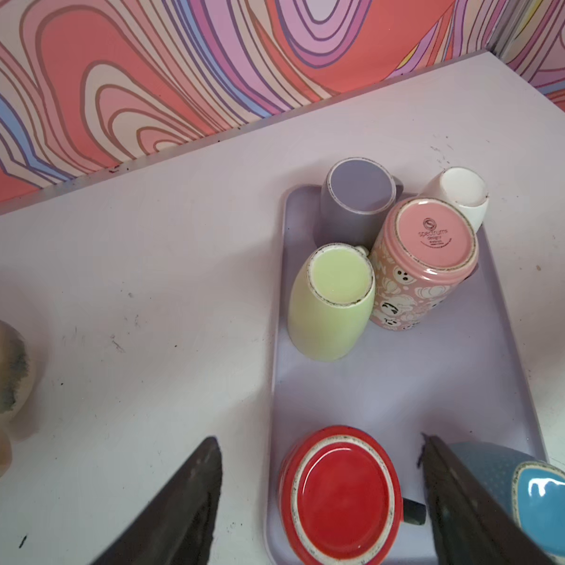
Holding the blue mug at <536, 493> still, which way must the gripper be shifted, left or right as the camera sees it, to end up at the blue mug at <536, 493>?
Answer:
right
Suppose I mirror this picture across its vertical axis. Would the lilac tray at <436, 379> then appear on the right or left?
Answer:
left
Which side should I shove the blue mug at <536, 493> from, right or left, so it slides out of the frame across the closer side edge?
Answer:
left
